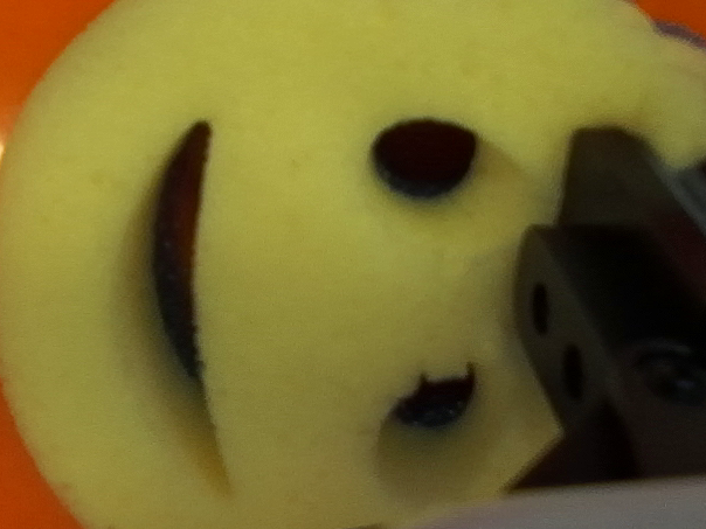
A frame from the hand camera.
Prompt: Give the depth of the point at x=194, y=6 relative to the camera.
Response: 6.3 inches

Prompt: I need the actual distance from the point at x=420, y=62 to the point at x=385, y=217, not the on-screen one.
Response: 0.8 inches

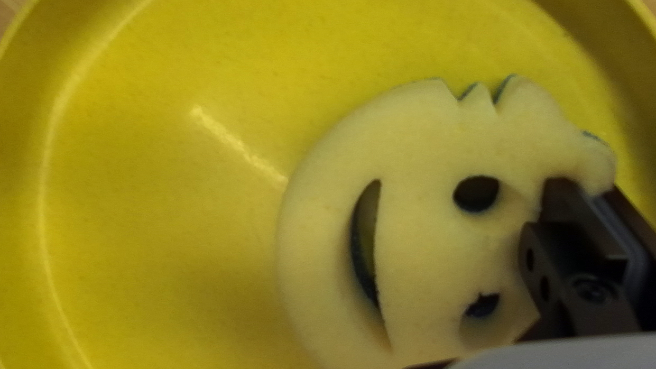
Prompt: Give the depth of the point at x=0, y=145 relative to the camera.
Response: 7.9 inches

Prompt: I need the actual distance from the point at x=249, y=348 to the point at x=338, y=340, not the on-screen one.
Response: 2.2 inches

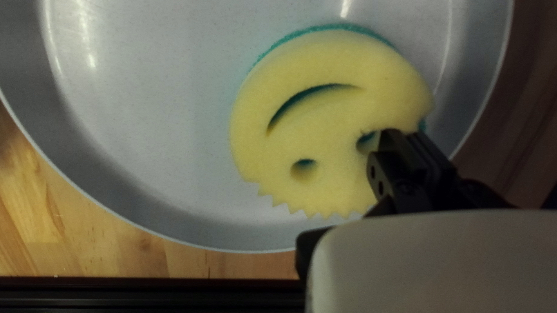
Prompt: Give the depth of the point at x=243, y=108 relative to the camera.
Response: 5.6 inches

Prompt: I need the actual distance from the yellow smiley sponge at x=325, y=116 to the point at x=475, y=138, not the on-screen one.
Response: 5.1 inches

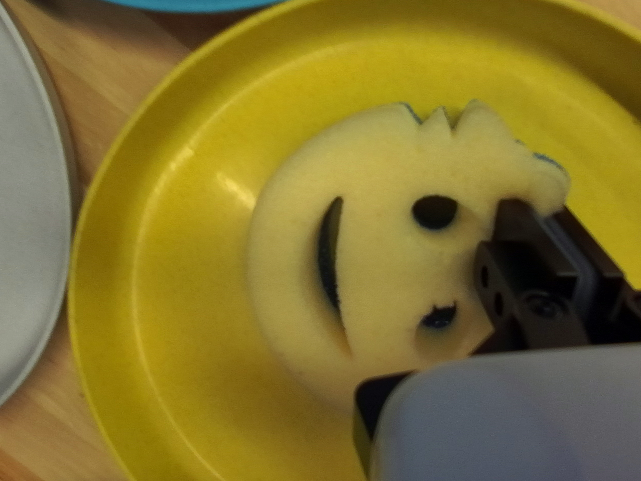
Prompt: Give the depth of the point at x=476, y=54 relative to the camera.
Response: 7.1 inches

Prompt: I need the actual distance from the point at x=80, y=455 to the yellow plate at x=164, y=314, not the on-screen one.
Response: 3.6 inches

